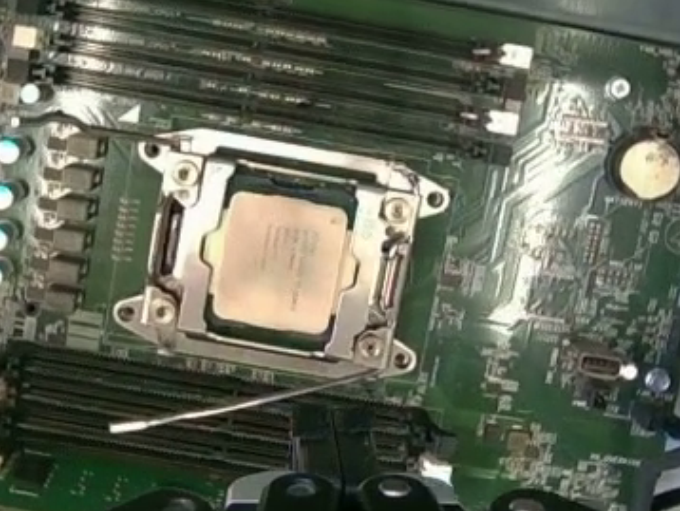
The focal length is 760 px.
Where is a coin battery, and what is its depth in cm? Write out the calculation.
Location: (644, 166)
Edges: (632, 196), (662, 136)
Span in pixels = √((662 - 632)² + (196 - 136)²) = 67 px
Real span ≈ 2.1 cm
Depth = focal length · real span / span in pixels = 760 · 2.1 / 67 = 23.8 cm
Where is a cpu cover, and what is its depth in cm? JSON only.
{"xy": [175, 253], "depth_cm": 24.6}
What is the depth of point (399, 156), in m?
0.247
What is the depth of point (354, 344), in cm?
24.8
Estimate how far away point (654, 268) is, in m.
0.252
